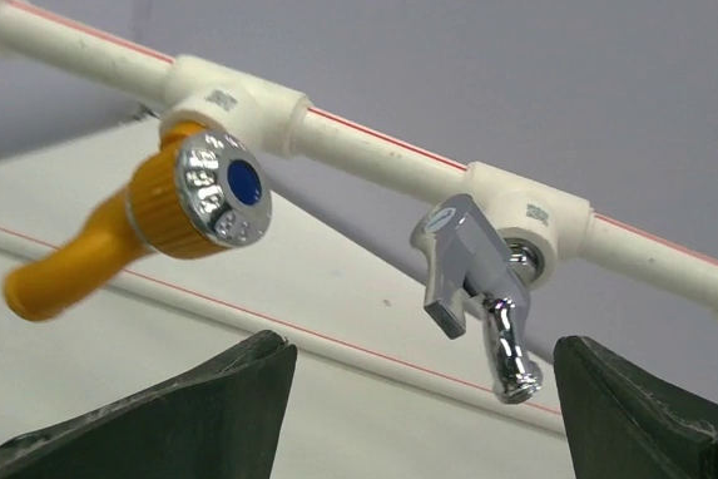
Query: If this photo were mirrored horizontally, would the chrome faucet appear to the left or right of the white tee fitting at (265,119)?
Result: left
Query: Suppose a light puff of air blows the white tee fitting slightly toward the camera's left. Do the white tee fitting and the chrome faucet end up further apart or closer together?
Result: further apart
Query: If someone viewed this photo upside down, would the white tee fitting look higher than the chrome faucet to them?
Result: no
